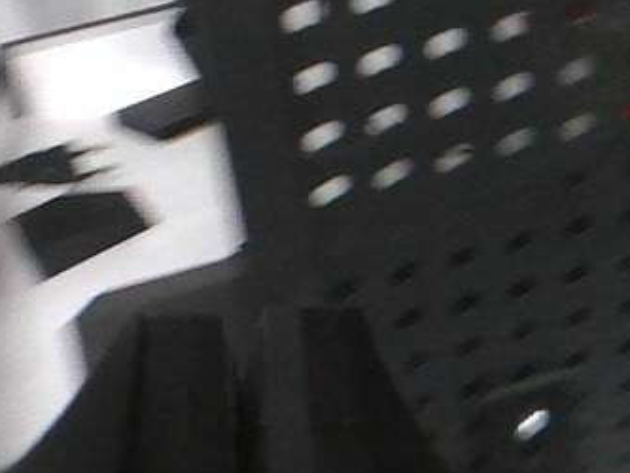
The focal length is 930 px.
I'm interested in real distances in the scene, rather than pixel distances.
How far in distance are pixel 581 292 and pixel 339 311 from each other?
0.580 feet

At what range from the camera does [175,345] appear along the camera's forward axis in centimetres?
10.1

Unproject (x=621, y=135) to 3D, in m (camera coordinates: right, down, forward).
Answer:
(0.078, -0.026, 0.245)

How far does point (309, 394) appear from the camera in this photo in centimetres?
9.4

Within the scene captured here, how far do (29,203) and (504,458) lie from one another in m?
0.318

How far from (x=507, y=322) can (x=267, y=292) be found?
0.071 m

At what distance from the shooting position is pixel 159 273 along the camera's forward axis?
0.475 meters

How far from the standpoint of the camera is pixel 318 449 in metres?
0.086

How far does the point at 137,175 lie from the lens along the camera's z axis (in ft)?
1.829

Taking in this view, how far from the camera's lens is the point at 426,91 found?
0.227 m

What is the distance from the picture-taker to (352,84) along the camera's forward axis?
22.2cm

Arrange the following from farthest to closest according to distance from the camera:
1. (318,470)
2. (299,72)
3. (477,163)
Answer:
(477,163)
(299,72)
(318,470)

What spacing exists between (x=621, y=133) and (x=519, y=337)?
0.219 feet

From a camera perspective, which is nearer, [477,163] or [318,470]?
[318,470]

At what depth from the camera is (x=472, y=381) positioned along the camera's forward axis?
0.926 ft

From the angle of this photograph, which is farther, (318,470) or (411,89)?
(411,89)

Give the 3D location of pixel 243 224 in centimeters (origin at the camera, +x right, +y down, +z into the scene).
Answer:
(-1.8, -0.3, 23.5)

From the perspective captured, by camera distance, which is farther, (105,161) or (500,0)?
(105,161)

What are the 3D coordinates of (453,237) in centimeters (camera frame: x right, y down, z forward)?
(3.6, 0.0, 25.3)

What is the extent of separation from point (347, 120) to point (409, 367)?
0.083 meters

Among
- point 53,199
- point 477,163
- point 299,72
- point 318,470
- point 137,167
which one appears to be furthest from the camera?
point 137,167

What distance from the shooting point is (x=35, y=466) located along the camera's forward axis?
8.0 centimetres
